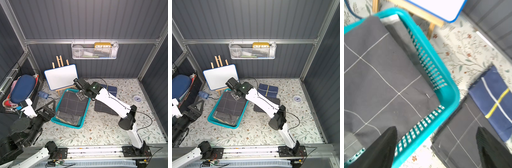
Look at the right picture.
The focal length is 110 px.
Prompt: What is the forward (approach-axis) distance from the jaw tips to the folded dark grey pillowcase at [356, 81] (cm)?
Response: 11.6

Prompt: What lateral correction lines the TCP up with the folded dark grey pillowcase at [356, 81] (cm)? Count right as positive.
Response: -16.2

